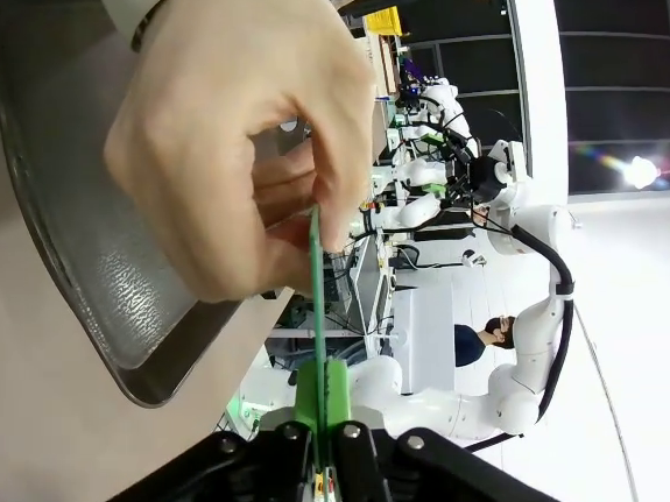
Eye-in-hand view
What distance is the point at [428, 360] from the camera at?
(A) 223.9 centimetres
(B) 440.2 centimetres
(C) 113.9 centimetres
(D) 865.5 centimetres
(A) 223.9 centimetres
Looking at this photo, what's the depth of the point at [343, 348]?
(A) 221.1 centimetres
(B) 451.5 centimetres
(A) 221.1 centimetres
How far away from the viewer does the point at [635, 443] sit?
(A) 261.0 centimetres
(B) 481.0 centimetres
(A) 261.0 centimetres
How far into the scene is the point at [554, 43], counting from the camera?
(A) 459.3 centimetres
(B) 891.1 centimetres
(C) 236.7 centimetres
(A) 459.3 centimetres
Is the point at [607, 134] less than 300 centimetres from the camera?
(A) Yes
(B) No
(B) No
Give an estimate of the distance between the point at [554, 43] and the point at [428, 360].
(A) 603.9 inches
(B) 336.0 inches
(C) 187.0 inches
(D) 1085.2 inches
(C) 187.0 inches
